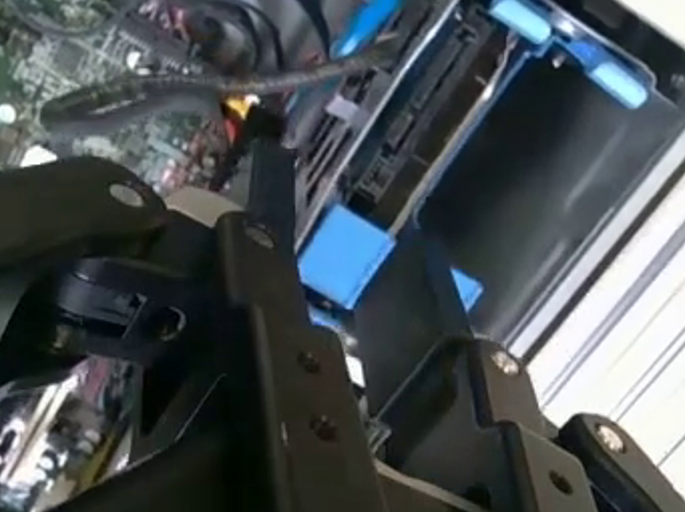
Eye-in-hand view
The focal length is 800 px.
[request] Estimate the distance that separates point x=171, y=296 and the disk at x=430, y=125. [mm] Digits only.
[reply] 133
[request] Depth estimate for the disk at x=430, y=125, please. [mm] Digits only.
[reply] 224
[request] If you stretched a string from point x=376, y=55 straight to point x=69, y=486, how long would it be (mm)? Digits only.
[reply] 309
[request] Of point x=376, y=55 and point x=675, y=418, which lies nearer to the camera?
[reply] point x=376, y=55
